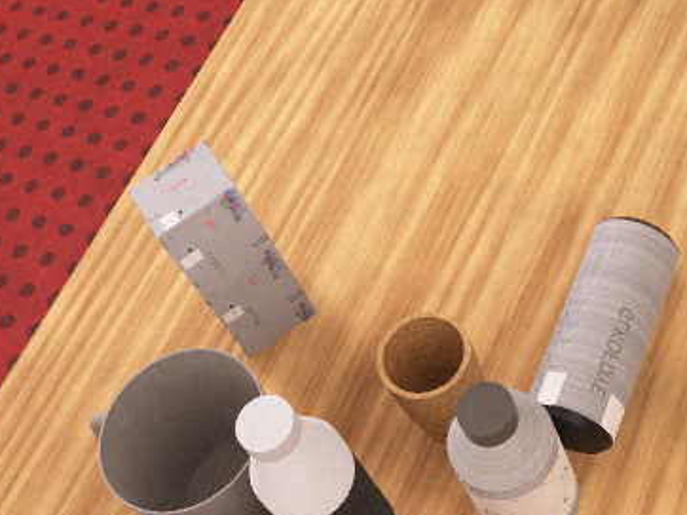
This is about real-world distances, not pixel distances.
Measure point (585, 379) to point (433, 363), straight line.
10 cm.
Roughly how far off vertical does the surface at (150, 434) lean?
5 degrees.
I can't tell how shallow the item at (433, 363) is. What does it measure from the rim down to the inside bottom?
7 cm.
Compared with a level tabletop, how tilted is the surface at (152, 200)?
0 degrees.
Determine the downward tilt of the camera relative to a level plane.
53 degrees.
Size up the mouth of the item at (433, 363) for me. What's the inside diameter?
5 cm.
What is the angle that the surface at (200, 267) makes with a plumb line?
0 degrees.
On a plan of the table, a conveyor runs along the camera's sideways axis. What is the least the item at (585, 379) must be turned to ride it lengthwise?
64 degrees.
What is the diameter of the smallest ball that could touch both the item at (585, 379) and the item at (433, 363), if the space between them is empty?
3 cm.
